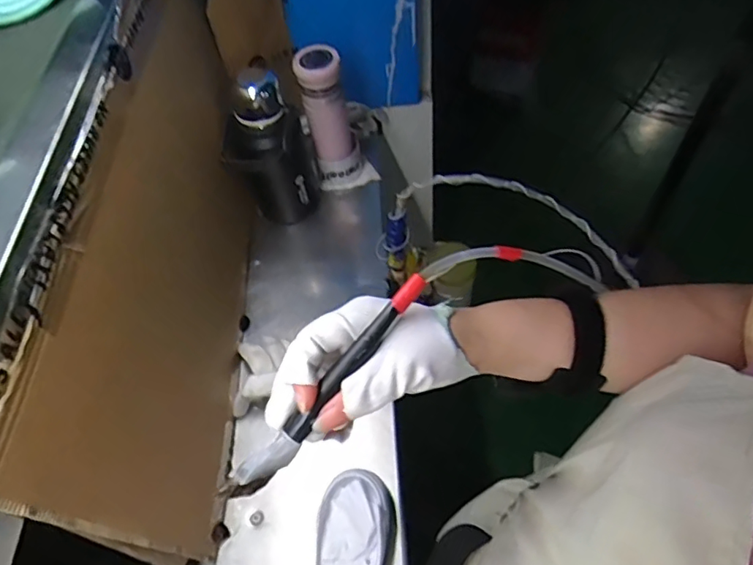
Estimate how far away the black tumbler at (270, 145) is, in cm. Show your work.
Opposite edges: (248, 67), (294, 224)
Real size parallel to the image plane ≈ 24.3 cm
Size in the image = √((294 - 248)² + (224 - 67)²) = 164 px
Focal length ≈ 540 px
Depth = focal length · real size / size in the image = 540 · 24.3 / 164 = 80.0 cm
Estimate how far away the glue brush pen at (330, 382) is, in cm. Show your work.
Opposite edges: (429, 281), (232, 496)
Real size parallel to the image plane ≈ 17.3 cm
Size in the image = √((429 - 232)² + (496 - 281)²) = 292 px
Depth = focal length · real size / size in the image = 540 · 17.3 / 292 = 32.0 cm
